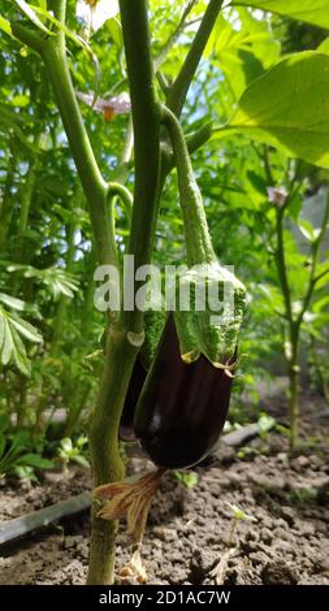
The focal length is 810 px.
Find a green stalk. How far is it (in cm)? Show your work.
Pixel: (189, 198)
Endpoints: (167, 108), (203, 263)
Apparent size = √((203 − 167)² + (263 − 108)²) = 159 px
Real size ≈ 10.4 cm
Distance = focal length × real size ÷ apparent size = 810 × 10.4 ÷ 159 = 53.0 cm
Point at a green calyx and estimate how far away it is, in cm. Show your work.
Pixel: (202, 274)
Endpoints: (165, 108), (217, 365)
Apparent size = √((217 − 165)² + (365 − 108)²) = 262 px
Real size ≈ 16.3 cm
Distance = focal length × real size ÷ apparent size = 810 × 16.3 ÷ 262 = 50.4 cm
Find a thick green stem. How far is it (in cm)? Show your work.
Pixel: (108, 449)
Endpoints: (98, 584), (116, 329)
Apparent size = √((116 − 98)² + (584 − 329)²) = 256 px
Real size ≈ 17.5 cm
Distance = focal length × real size ÷ apparent size = 810 × 17.5 ÷ 256 = 55.4 cm
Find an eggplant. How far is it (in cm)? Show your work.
Pixel: (181, 406)
Endpoints: (172, 316), (176, 468)
Apparent size = √((176 − 172)² + (468 − 316)²) = 152 px
Real size ≈ 9.7 cm
Distance = focal length × real size ÷ apparent size = 810 × 9.7 ÷ 152 = 51.7 cm
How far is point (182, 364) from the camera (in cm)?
50.5
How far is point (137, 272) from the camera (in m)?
0.538
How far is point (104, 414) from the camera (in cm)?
54.8
